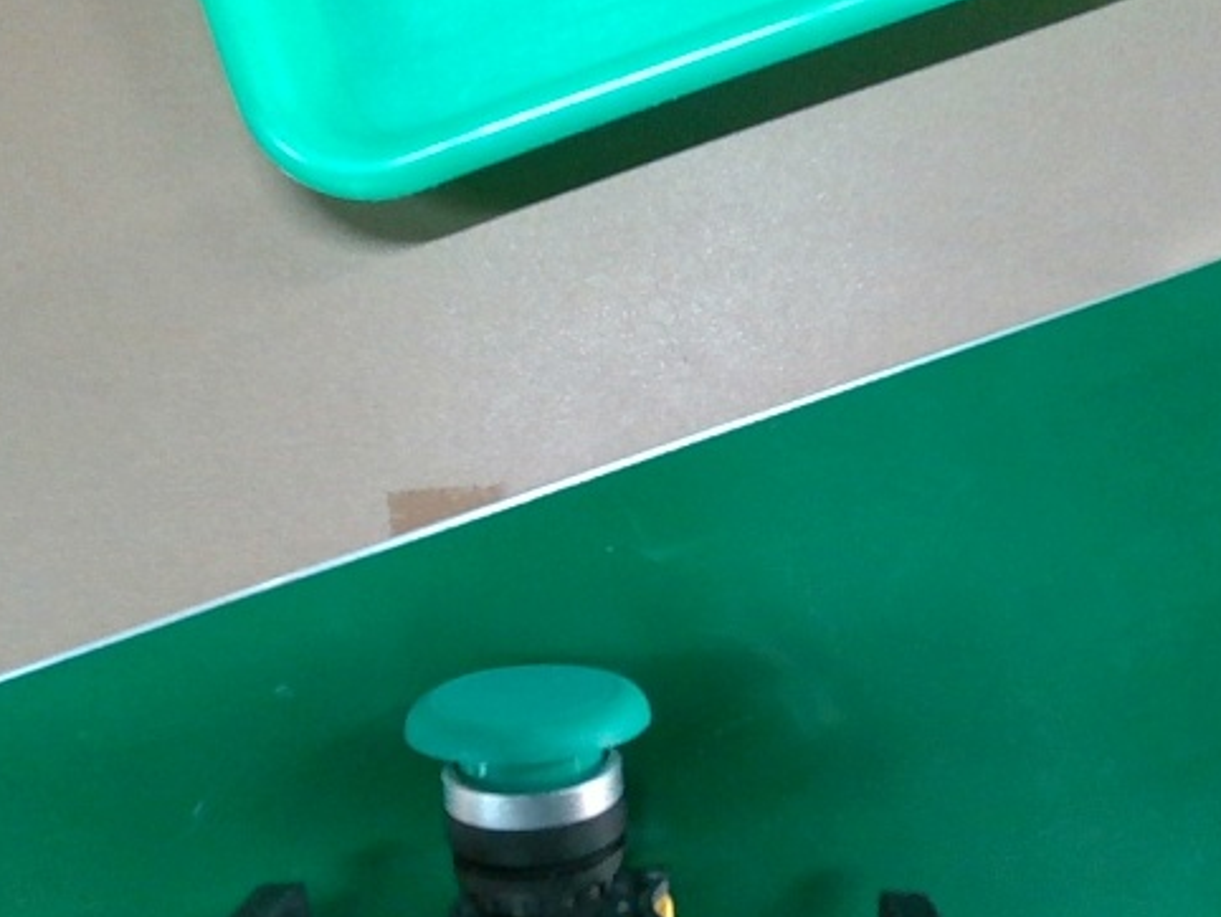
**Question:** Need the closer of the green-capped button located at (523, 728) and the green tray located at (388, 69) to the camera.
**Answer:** The green-capped button

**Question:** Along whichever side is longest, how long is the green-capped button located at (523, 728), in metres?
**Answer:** 0.038 metres

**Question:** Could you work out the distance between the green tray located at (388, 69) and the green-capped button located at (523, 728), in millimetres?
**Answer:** 172 millimetres

